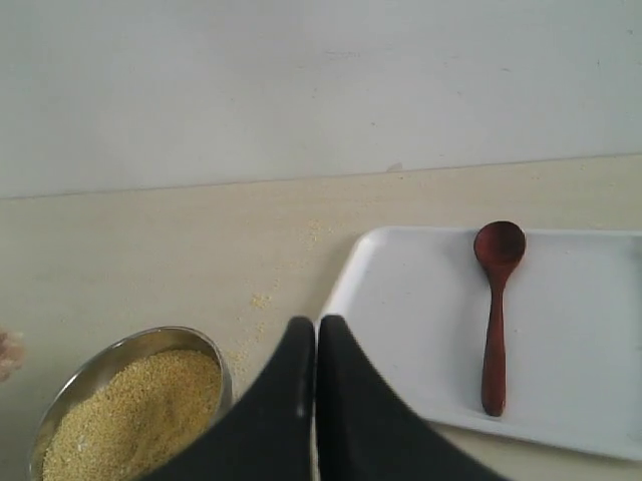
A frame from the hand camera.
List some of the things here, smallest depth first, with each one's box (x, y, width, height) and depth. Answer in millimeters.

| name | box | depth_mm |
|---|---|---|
| yellow grain | [43, 350, 179, 131] | 372 |
| metal bowl | [28, 326, 204, 155] | 386 |
| white tray | [323, 226, 319, 234] | 428 |
| dark red wooden spoon | [473, 220, 54, 197] | 435 |

